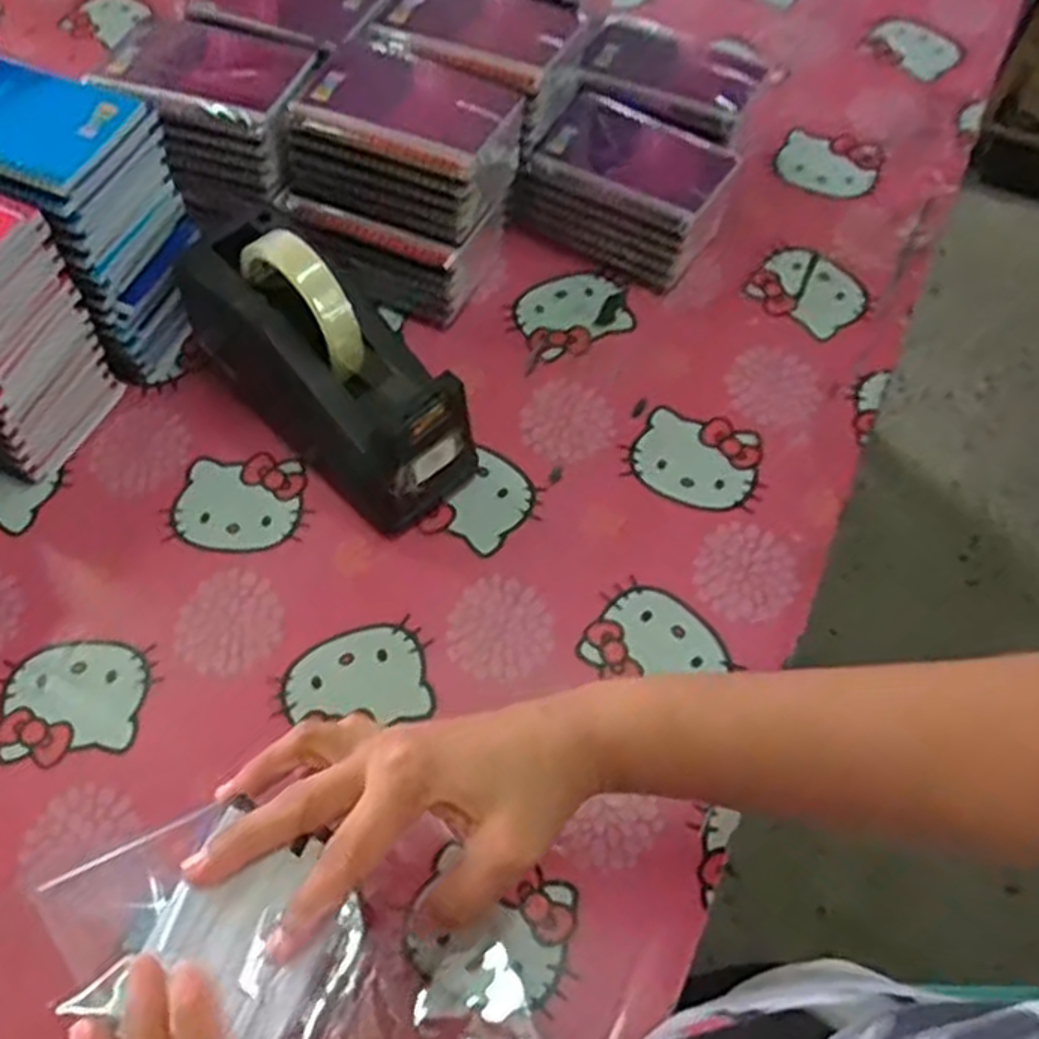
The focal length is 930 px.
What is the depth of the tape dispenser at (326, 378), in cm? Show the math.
Edges: (194, 242), (456, 491)
Actual size: about 21.9 cm
Size in the image = sqrt((456 - 194)^2 + (491 - 242)^2) = 361 px
Distance from the camera = focal length * actual size / size in the image = 930 * 21.9 / 361 = 56.4 cm
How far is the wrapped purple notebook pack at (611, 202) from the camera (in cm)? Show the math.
Edges: (536, 148), (715, 232)
Actual size: about 14.4 cm
Size in the image = sqrt((715 - 536)^2 + (232 - 148)^2) = 198 px
Distance from the camera = focal length * actual size / size in the image = 930 * 14.4 / 198 = 67.6 cm
